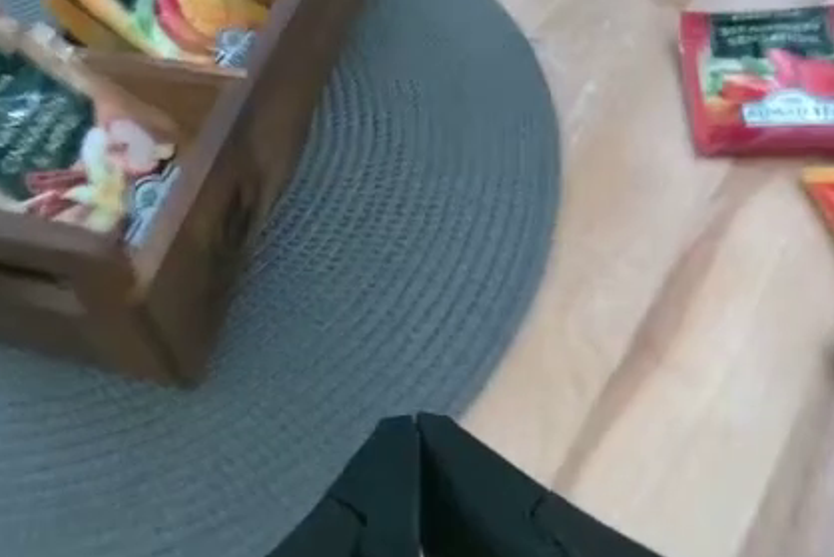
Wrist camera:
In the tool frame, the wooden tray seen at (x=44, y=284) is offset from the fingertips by 89 millimeters left, 7 millimeters up and 63 millimeters forward.
